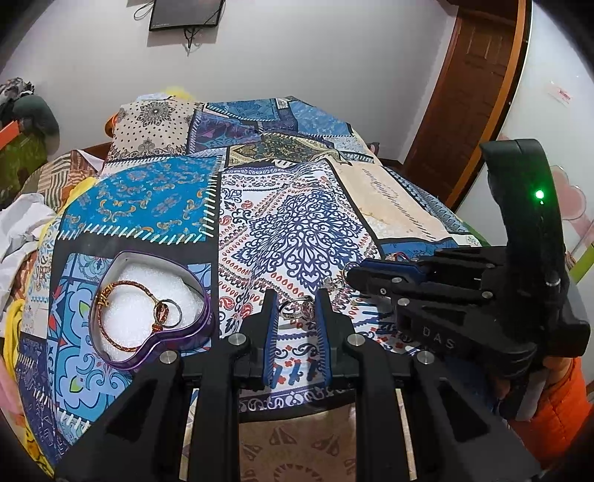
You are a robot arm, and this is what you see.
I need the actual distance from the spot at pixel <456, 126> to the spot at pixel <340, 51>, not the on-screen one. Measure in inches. 42.4
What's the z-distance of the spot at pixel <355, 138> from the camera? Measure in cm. 69.7
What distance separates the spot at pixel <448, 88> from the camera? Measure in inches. 52.1
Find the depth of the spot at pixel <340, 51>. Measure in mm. 1155
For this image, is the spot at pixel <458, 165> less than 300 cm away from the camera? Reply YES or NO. YES
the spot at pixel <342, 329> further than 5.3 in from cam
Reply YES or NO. NO
